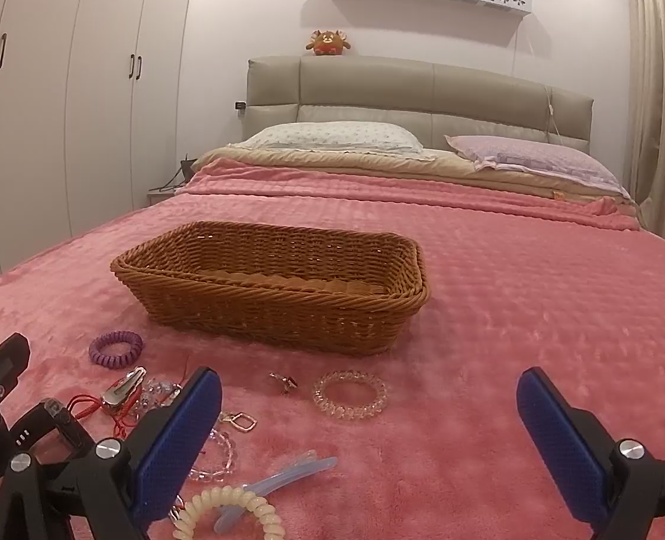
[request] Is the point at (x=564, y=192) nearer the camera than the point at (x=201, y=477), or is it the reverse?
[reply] The point at (x=201, y=477).
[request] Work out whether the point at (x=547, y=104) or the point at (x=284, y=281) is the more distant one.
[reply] The point at (x=547, y=104).
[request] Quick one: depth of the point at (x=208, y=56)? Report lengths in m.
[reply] ~1.816 m.
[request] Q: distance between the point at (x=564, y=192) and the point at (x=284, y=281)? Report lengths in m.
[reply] ~1.224 m.
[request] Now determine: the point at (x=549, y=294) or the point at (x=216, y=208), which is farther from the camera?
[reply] The point at (x=216, y=208).
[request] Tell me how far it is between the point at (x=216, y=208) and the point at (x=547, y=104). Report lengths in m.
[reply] ~1.734 m.
